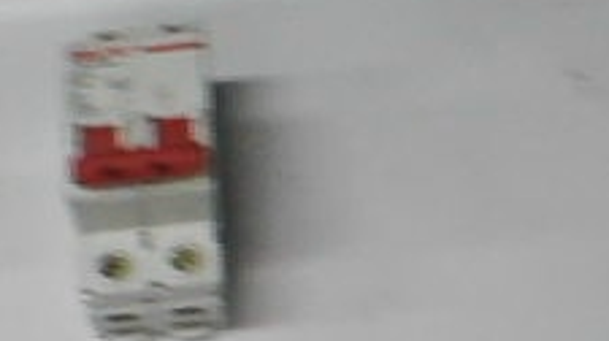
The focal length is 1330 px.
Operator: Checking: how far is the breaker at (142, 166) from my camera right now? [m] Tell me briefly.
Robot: Measured from the camera, the breaker at (142, 166) is 0.305 m away.
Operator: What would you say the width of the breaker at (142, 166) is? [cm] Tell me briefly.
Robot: The breaker at (142, 166) measures 3.4 cm across.
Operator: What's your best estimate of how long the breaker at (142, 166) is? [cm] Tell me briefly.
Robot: Tip to tip, the breaker at (142, 166) measures about 8.1 cm.
